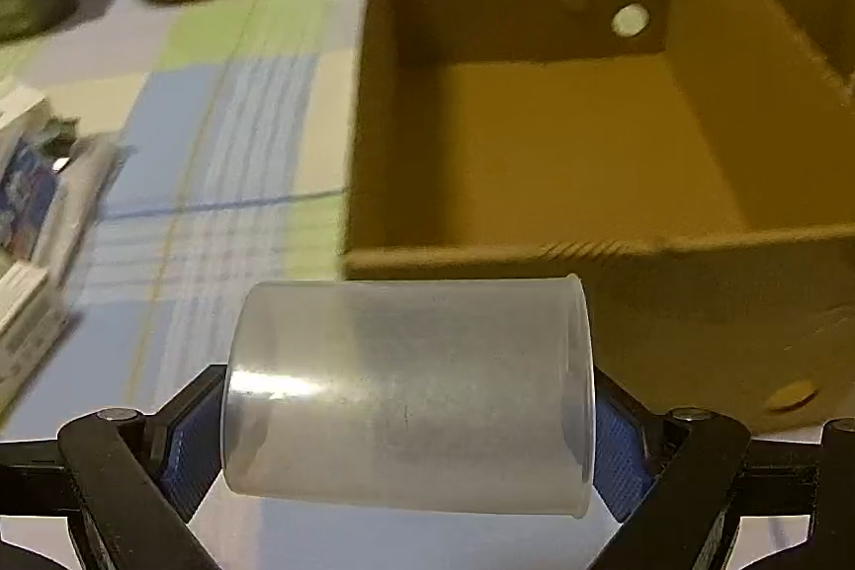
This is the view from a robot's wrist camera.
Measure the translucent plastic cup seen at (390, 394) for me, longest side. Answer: 2.5 in
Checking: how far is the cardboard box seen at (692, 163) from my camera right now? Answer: 18.0 in
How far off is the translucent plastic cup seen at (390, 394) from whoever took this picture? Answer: 4.8 in
